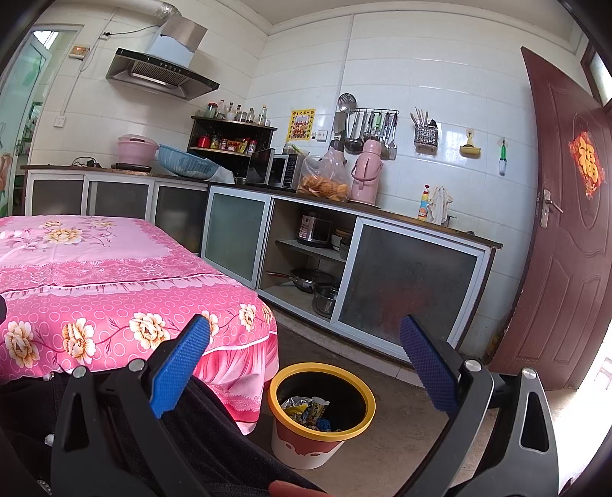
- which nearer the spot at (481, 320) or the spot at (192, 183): spot at (481, 320)
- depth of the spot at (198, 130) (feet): 6.2
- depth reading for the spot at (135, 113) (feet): 4.3
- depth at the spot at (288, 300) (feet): 4.5
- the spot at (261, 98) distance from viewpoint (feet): 6.8
